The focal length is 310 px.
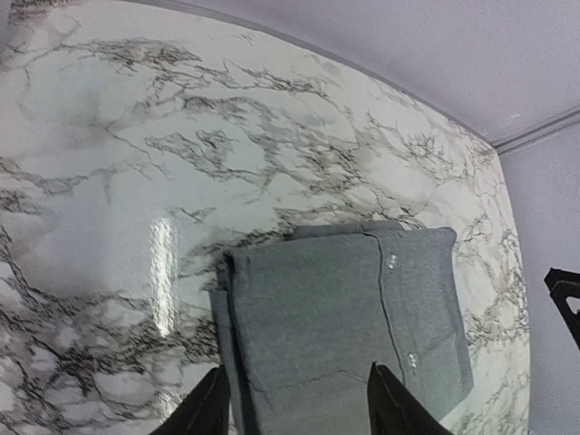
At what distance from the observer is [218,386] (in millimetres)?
81

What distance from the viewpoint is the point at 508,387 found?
41.4cm

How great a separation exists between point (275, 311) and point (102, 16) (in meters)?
0.300

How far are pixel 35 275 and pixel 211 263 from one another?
0.124 m

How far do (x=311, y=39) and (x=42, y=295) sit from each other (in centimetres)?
37.6

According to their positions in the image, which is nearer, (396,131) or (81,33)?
(81,33)

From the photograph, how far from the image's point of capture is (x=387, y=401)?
6.9 cm

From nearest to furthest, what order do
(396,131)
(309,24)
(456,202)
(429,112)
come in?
(309,24) → (396,131) → (456,202) → (429,112)

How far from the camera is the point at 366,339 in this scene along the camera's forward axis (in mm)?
240

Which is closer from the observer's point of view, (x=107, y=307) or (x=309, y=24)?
(x=107, y=307)

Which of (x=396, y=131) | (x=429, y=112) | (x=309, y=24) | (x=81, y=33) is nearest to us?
(x=81, y=33)

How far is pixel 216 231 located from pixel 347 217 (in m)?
0.129

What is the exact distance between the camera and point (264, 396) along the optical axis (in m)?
0.184

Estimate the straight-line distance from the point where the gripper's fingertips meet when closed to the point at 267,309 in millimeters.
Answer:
114

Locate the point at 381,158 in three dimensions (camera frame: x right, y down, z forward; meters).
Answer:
(0.100, -0.076, 0.340)

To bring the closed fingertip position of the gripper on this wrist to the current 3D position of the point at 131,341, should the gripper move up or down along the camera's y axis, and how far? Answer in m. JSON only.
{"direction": "down", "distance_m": 0.022}

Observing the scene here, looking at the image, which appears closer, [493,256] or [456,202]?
[456,202]

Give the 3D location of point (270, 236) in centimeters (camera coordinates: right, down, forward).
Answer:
(-2.0, 1.0, 23.9)

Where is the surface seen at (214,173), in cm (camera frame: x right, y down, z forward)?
(-6.2, -3.8, 22.6)

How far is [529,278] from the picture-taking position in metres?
0.545

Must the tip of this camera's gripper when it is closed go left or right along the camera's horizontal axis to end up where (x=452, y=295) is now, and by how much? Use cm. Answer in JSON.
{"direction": "right", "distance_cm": 18.9}

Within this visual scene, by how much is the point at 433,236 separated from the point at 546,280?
14.1cm

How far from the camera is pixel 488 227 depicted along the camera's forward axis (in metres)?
0.468

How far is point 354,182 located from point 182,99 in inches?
7.19

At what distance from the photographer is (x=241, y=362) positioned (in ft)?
0.621

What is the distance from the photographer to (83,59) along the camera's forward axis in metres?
0.184

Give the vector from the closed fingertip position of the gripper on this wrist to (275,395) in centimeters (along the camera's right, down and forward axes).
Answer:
(-1.5, 6.6, 9.6)
